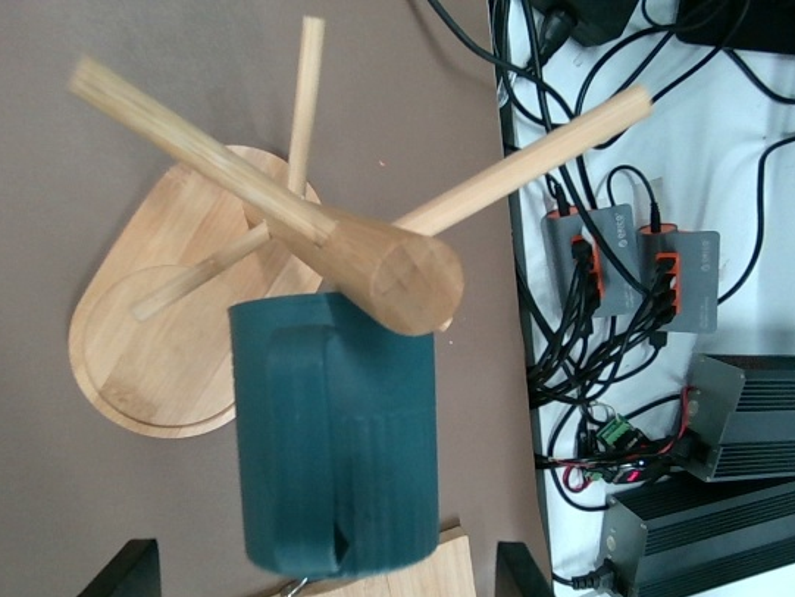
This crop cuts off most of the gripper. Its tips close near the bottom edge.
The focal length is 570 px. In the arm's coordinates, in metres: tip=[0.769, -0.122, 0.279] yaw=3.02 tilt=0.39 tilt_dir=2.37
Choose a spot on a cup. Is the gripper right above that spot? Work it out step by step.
Cup: pixel (338, 440)
Going straight down, the gripper lands at: (312, 539)
Offset right in the image ≈ 0.013 m
Offset up in the image ≈ 0.028 m
Image right, in the arm's axes = (cos(yaw), sin(yaw)) = (cos(3.02), sin(3.02)) = (-0.993, 0.121)
Image up, in the arm's axes = (-sin(yaw), cos(yaw)) = (-0.121, -0.993)
Move = offset right × image right + offset up × image up = 0.013 × (-0.993, 0.121) + 0.028 × (-0.121, -0.993) = (-0.016, -0.026) m
New position = tip + move = (0.769, -0.122) + (-0.016, -0.026) = (0.753, -0.148) m
Distance to move = √((-0.016)² + (-0.026)²) = 0.031 m
Lined up (within 0.02 m)? 0.031 ≥ 0.02, so no
